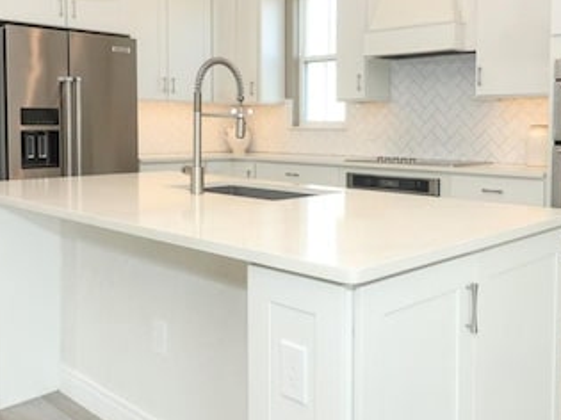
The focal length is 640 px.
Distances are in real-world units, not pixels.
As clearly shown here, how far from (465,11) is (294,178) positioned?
1.76 metres

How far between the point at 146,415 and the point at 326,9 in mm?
3933

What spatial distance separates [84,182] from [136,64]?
1.96 m

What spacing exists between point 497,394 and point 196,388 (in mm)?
1008

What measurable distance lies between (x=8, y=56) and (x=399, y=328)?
136 inches

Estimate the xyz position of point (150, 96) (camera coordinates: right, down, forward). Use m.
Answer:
(-1.01, -0.90, 5.08)

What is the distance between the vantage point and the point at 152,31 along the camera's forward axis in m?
5.09

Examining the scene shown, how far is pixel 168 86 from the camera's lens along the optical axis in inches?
205

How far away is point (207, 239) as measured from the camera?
1.60 metres

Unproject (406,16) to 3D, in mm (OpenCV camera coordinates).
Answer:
(851, -1298, 4166)

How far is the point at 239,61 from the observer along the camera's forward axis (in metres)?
5.56

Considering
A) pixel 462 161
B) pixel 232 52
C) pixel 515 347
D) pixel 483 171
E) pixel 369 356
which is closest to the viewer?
pixel 369 356

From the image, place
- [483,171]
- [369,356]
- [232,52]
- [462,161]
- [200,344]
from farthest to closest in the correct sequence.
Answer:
[232,52], [462,161], [483,171], [200,344], [369,356]

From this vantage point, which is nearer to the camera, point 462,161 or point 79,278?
point 79,278

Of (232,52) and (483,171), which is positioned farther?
(232,52)

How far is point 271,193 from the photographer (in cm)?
272

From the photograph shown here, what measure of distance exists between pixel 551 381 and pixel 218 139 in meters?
4.41

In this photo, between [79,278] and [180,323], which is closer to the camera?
[180,323]

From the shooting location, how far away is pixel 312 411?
1.38 metres

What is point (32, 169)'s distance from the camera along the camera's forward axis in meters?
4.22

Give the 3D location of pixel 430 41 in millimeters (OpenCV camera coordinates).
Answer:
(976, -1096, 4038)

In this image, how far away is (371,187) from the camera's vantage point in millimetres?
4260

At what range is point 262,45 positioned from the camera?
5.38 meters
